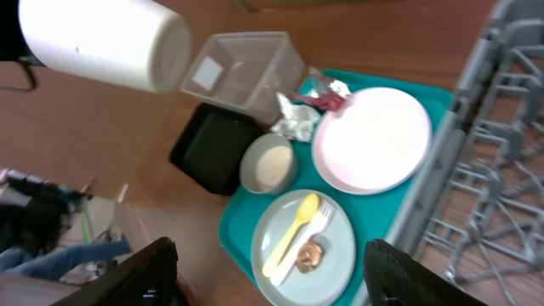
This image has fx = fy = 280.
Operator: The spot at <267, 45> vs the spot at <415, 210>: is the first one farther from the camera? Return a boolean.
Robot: true
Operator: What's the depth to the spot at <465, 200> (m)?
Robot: approx. 0.34 meters
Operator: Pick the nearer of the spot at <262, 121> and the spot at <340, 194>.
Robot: the spot at <340, 194>
